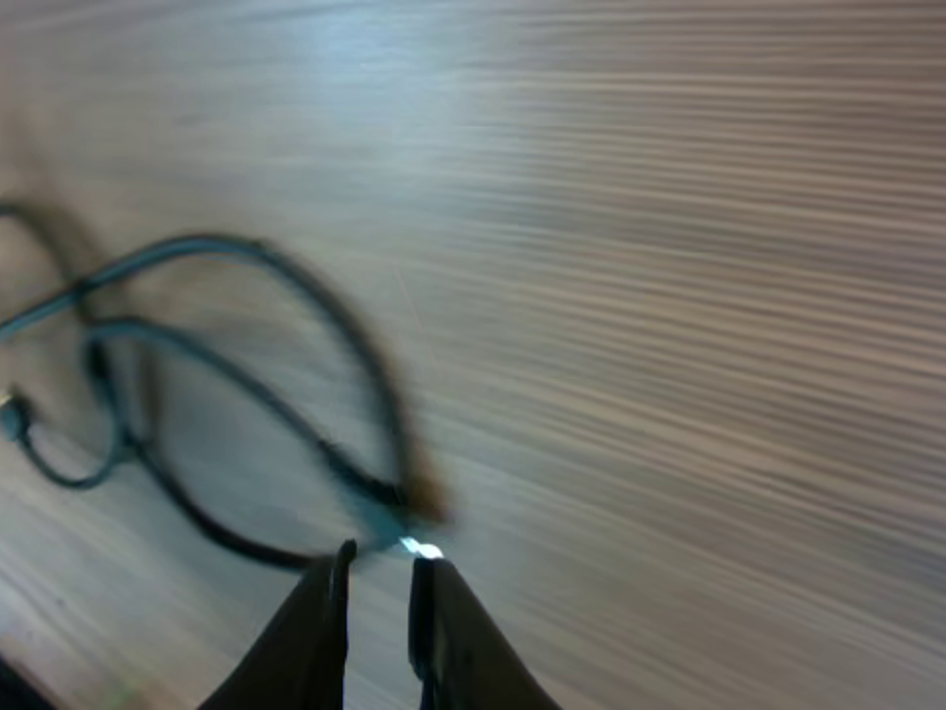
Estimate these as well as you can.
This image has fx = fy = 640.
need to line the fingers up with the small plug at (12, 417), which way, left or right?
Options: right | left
left
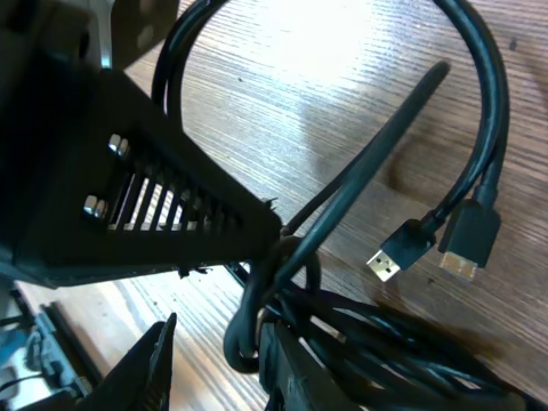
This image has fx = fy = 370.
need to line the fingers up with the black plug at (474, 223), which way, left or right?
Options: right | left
right
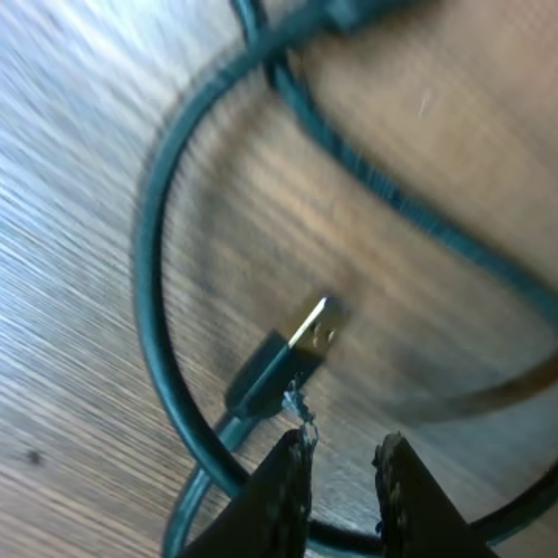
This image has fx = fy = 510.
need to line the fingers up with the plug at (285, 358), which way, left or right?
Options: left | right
left
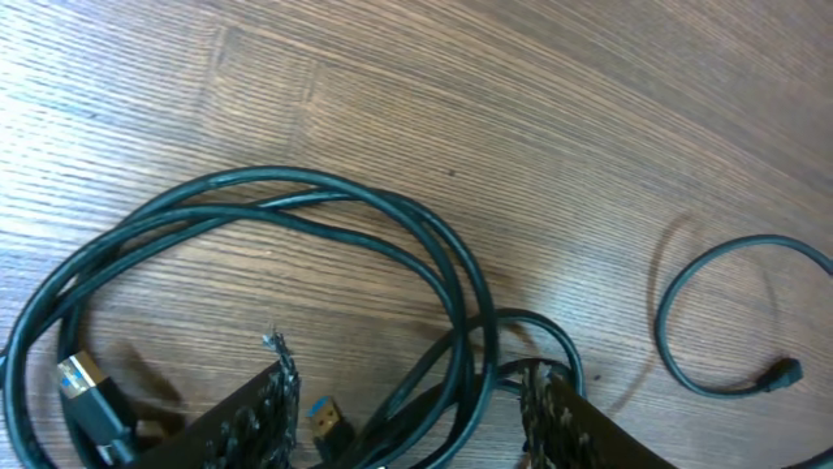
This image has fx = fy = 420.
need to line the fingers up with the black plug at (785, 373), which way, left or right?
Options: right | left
right
